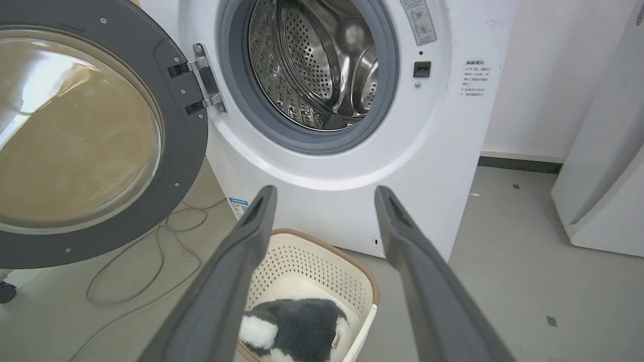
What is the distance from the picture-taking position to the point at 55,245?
388mm

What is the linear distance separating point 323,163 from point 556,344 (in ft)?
1.88

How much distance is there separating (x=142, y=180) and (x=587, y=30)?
1068 mm

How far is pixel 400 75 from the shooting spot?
369 millimetres

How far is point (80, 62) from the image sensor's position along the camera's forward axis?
1.118ft

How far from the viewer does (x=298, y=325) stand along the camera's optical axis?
42.9cm

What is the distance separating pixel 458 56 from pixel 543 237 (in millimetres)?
611

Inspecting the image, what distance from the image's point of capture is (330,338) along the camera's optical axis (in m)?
0.40

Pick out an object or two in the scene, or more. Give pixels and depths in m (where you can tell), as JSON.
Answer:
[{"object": "door", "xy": [185, 135], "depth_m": 0.492}, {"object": "white appliance", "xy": [604, 151]}]

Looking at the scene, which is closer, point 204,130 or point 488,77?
point 488,77

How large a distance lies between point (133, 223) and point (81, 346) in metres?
0.40

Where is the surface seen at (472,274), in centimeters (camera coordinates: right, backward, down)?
(36.5, -58.6, 23.3)

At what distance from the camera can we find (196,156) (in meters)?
0.53

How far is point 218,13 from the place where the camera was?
0.42 metres

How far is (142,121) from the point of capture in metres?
0.42

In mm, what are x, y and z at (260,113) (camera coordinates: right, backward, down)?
(-128, -537, -140)

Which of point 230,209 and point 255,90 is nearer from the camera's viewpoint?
point 255,90

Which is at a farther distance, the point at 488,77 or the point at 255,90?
the point at 255,90
